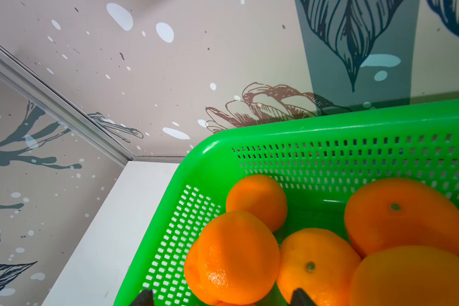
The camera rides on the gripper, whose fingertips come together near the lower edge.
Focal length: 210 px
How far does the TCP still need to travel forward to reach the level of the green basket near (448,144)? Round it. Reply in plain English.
The remaining forward travel before the fingers are even with the green basket is 9 cm.
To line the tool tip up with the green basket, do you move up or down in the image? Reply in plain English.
To point right at the green basket, the image-frame shift for the gripper is up.
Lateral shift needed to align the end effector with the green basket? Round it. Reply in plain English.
The lateral shift required before the jaws line up with the green basket is 17 cm to the right.
